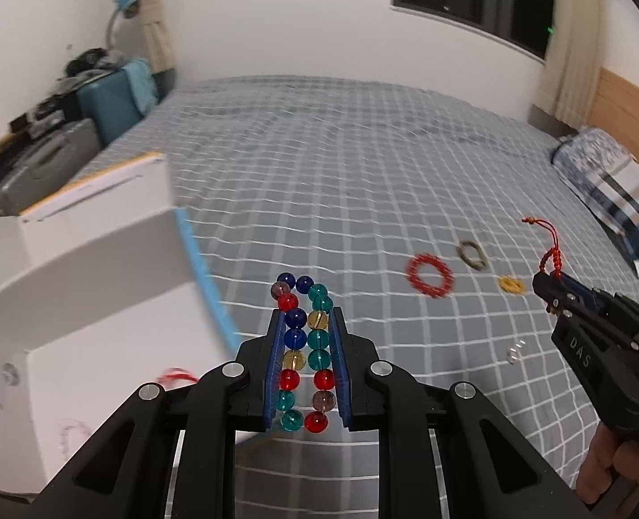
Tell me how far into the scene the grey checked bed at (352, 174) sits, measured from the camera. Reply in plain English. From where the picture was taken, the grey checked bed at (352, 174) is about 57.5 centimetres away.
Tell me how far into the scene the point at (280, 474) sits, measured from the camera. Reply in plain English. From where the picture was taken, the point at (280, 474) is about 19.7 centimetres away.
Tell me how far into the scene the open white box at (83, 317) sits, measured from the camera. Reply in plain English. From where the picture was taken, the open white box at (83, 317) is about 25.6 centimetres away.
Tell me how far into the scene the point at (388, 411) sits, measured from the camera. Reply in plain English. From where the picture was taken, the point at (388, 411) is about 5.9 centimetres away.
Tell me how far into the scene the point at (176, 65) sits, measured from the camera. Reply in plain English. From where the picture was taken, the point at (176, 65) is about 91.9 centimetres away.
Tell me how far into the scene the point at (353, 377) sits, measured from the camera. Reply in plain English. From where the picture was taken, the point at (353, 377) is about 7.4 centimetres away.
